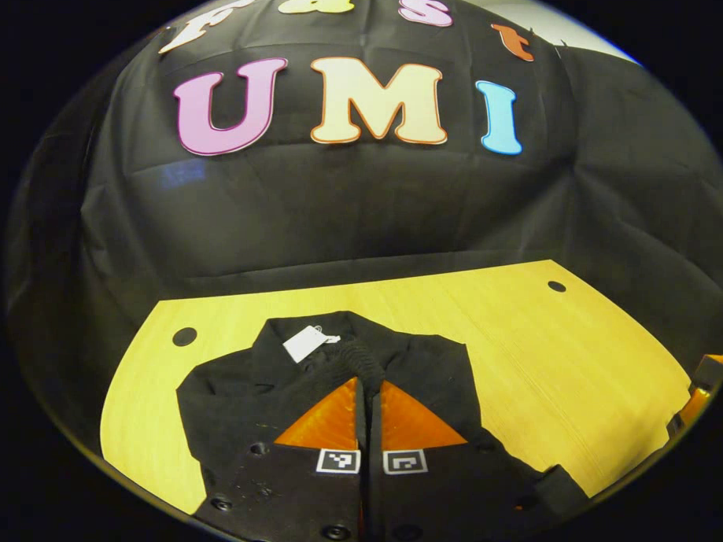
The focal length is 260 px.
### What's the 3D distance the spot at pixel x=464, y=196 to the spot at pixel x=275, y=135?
It comes to 50.2 cm.

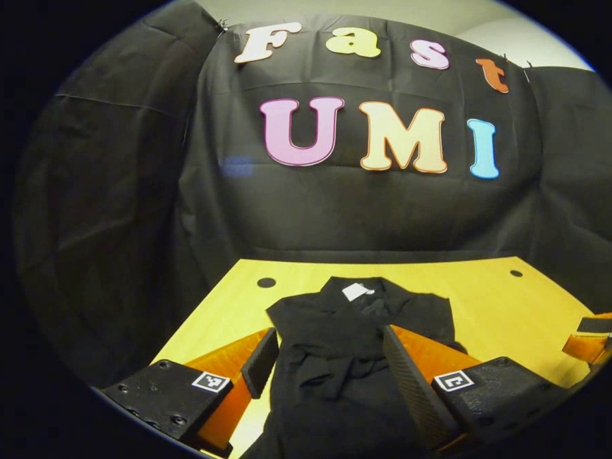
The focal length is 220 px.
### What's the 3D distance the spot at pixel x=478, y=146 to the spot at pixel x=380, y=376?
It comes to 89.8 cm.

